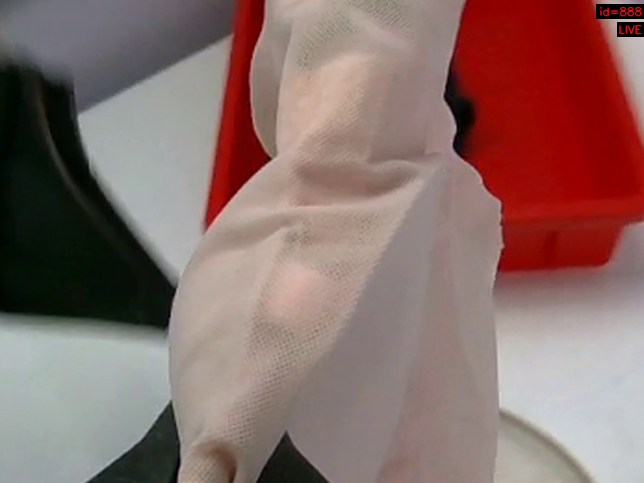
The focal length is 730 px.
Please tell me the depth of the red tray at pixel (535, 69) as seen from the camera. 67.1cm
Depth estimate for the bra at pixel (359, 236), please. 10.6cm
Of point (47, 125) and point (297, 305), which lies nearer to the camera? Point (297, 305)
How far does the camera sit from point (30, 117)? 26.9cm
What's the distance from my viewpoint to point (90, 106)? 77.9cm
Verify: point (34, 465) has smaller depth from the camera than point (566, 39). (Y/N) Y
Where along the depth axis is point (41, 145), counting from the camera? 27.2cm
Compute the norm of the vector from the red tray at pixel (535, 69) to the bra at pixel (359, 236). 61.1cm
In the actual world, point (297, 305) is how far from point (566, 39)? 60.3cm
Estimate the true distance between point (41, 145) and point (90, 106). 53.8cm
